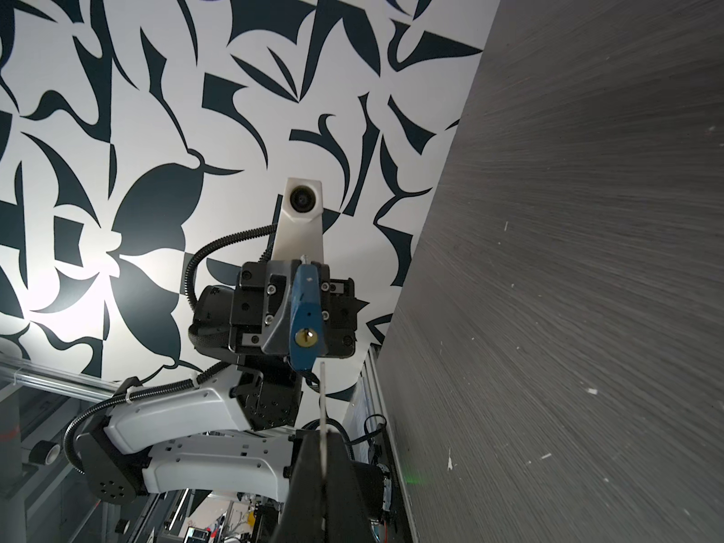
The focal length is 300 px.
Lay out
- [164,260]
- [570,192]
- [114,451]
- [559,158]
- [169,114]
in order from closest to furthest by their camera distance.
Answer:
[570,192] < [559,158] < [114,451] < [169,114] < [164,260]

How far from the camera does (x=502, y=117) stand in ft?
1.37

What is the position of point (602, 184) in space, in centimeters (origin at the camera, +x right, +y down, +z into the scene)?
(17.6, -6.0, 25.3)

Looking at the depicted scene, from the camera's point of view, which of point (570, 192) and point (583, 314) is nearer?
point (583, 314)

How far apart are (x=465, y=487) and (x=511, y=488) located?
63 millimetres

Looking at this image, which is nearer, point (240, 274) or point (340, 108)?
point (240, 274)

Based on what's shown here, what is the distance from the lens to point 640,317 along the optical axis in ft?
0.67

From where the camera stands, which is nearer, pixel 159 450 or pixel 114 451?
pixel 114 451

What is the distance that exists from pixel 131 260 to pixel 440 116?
0.70 meters

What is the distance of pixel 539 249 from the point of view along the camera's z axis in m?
0.30

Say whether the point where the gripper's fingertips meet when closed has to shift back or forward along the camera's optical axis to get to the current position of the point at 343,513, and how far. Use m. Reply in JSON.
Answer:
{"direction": "back", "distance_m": 0.027}

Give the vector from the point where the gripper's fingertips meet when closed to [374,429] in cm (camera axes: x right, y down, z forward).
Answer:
(3.2, 22.0, 46.9)

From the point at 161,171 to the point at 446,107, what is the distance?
57.1 cm

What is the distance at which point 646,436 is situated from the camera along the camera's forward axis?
0.18m

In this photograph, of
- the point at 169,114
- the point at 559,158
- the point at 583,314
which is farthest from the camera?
the point at 169,114

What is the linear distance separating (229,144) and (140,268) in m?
0.33

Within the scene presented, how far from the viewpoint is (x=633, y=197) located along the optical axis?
22.8 cm

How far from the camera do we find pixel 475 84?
1.721 feet

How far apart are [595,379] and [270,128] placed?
0.58 m

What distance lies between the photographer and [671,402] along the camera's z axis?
0.18m

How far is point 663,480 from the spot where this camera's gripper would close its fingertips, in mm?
184

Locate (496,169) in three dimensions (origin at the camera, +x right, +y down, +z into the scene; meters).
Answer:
(0.160, -0.117, 0.398)

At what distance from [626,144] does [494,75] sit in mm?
286

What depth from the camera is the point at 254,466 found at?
385 mm

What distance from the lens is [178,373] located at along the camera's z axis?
700 mm

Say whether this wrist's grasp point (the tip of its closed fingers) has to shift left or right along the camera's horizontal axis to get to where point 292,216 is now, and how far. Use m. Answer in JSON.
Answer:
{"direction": "left", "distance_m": 0.047}

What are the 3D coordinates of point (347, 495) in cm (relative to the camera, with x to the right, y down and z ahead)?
(-0.4, 4.9, 7.1)
